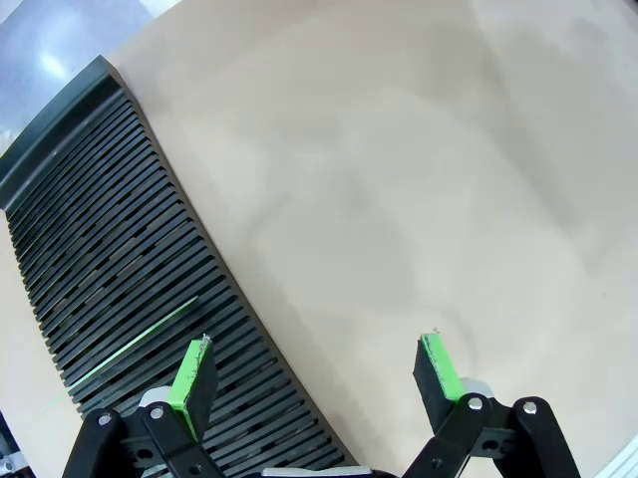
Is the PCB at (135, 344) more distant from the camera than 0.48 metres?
no
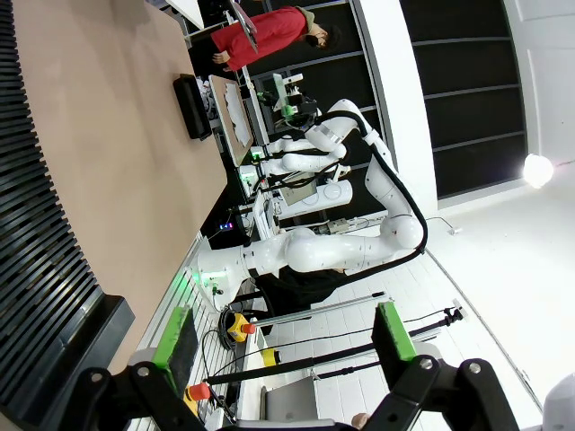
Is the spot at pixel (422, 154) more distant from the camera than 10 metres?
no
